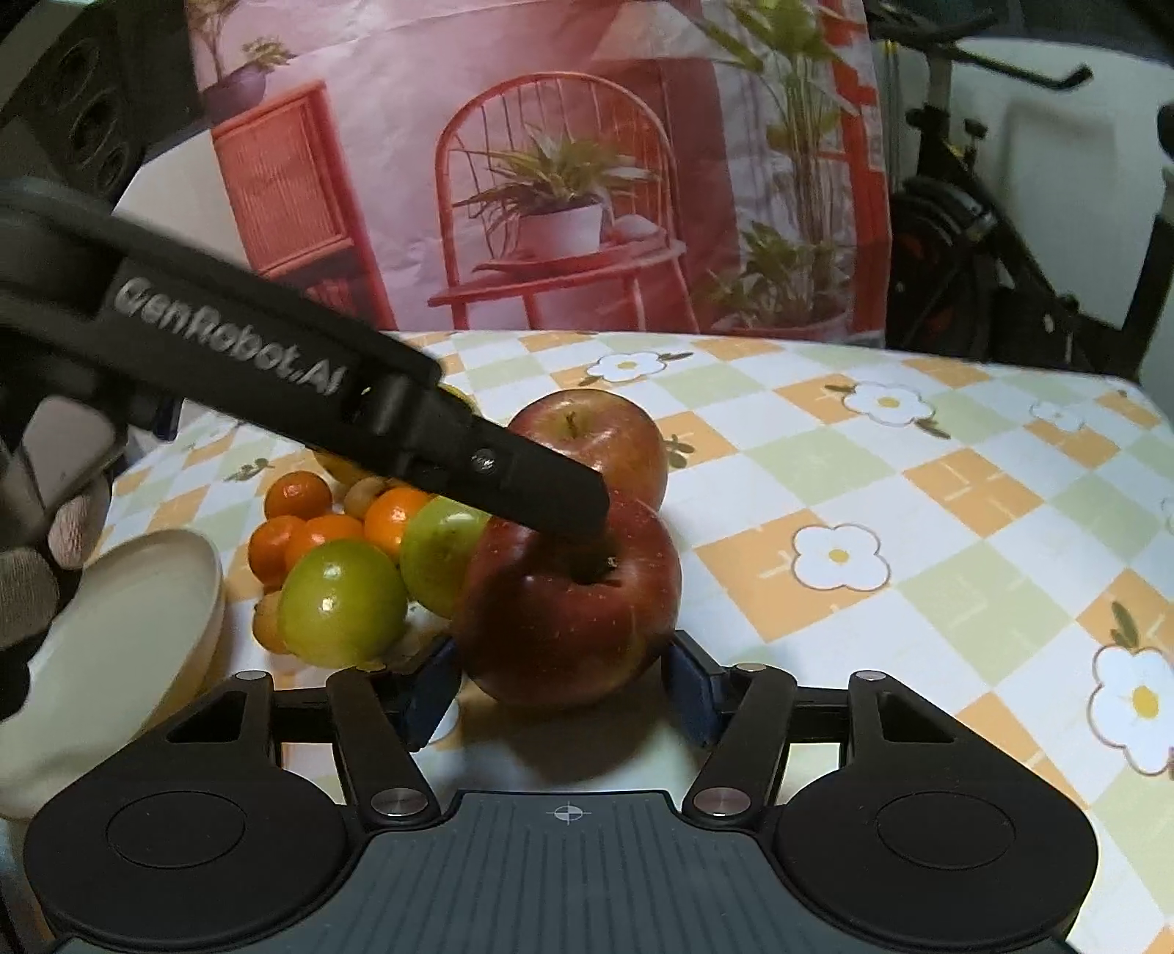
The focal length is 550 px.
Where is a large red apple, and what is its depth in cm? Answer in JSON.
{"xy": [556, 624], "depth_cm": 11.5}
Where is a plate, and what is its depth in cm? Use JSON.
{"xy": [124, 657], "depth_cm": 21.0}
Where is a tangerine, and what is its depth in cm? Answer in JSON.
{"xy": [303, 494], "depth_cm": 25.7}
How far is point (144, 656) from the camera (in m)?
0.208
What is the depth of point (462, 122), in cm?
68.2
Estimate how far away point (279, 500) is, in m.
0.255
